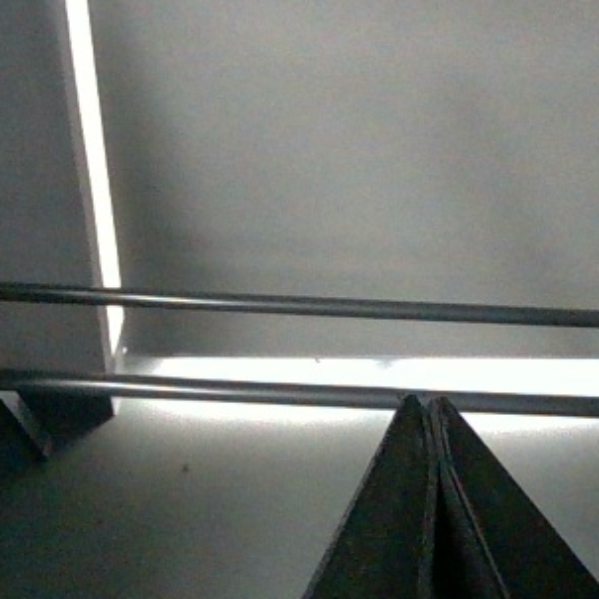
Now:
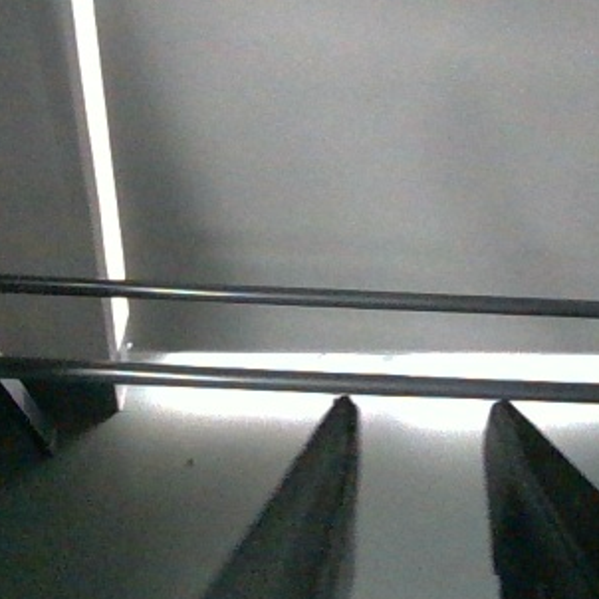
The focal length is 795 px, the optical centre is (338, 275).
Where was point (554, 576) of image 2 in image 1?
on the gripper
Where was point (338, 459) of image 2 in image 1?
on the gripper
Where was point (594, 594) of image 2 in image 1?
on the gripper
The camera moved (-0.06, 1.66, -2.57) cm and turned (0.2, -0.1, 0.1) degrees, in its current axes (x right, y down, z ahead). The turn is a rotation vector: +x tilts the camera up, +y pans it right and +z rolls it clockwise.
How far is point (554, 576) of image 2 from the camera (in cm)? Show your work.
Same point in image 1: it moves with the camera, so can't triangulate
Depth ~ 7.7 cm
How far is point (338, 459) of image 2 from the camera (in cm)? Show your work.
Same point in image 1: it moves with the camera, so can't triangulate
Depth ~ 8.4 cm
